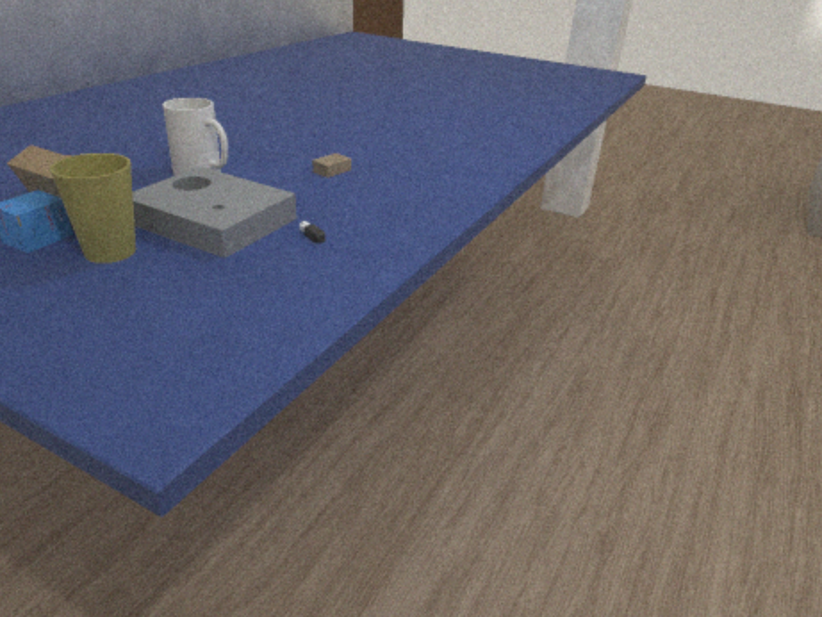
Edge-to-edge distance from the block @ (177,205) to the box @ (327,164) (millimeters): 148
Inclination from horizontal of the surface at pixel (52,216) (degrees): 90
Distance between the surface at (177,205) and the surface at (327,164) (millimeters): 271
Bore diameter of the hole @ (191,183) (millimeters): 51
